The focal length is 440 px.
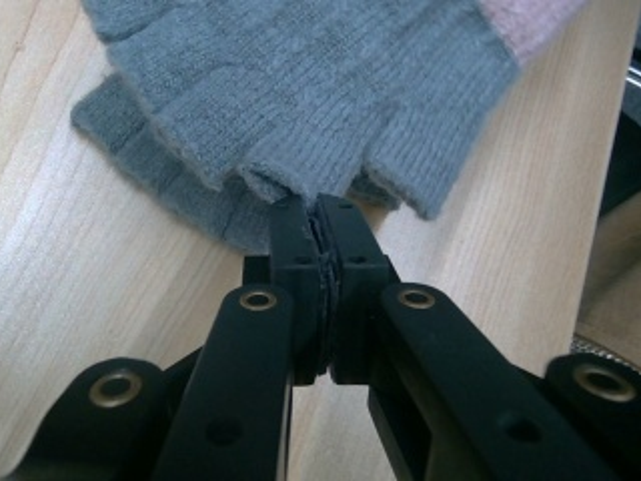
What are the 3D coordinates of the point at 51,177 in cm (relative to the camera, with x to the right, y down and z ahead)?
(-9.3, -2.2, 14.1)

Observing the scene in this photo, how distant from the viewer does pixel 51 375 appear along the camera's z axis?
0.413 feet

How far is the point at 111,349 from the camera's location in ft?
0.432

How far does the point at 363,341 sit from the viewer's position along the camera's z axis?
0.279 feet

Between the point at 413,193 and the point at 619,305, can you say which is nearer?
the point at 413,193

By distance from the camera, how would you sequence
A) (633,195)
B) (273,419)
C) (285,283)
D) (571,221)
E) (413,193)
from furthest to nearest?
(633,195)
(571,221)
(413,193)
(285,283)
(273,419)

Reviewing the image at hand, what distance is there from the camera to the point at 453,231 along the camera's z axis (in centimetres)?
17.0

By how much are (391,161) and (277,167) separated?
0.035 meters

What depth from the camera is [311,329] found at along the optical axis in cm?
8.4

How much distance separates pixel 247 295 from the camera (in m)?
0.076

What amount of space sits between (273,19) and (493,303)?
126 millimetres

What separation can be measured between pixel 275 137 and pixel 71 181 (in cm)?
8.1

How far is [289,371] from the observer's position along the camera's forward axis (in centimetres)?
6.3

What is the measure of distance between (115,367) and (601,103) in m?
0.224

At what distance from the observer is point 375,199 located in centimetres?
16.2

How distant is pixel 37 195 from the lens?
0.138 metres

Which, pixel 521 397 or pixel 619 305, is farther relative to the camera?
pixel 619 305

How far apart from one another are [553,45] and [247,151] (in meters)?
0.171

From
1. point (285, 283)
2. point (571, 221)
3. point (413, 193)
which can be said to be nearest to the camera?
point (285, 283)

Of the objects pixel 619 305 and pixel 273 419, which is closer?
pixel 273 419

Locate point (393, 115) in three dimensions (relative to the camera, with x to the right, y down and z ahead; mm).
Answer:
(22, -37, 132)

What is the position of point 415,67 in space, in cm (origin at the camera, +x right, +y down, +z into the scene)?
(3.1, -5.7, 14.5)

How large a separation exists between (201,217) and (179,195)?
1.1 centimetres
